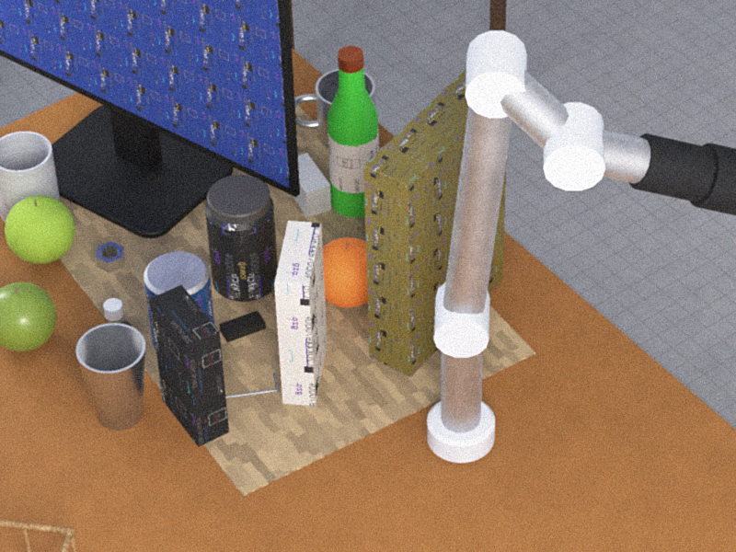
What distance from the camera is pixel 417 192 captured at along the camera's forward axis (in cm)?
239.8

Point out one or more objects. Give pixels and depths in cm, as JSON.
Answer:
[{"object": "cup", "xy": [114, 373], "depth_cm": 245.5}, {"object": "nut", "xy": [110, 261], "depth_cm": 270.1}]

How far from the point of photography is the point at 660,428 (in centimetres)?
251.9

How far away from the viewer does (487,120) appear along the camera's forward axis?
216.0 centimetres

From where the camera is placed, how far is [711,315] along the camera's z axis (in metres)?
3.660

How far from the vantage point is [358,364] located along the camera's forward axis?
8.516ft

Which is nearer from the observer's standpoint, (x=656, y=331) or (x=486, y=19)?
(x=656, y=331)

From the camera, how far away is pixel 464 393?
242.9cm

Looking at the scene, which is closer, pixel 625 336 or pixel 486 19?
pixel 625 336

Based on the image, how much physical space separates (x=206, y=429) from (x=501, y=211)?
424 mm

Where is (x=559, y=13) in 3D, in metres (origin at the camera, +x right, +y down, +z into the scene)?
(0.357, -0.489, 4.229)

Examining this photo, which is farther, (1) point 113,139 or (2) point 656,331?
(2) point 656,331

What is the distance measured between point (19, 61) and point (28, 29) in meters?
0.065

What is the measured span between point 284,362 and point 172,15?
1.384 feet

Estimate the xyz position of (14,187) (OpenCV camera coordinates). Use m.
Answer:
(-0.424, -0.106, 2.720)

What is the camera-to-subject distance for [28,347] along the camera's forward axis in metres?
2.595

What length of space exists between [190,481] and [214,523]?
0.065 m

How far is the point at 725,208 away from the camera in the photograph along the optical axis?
2.177 m
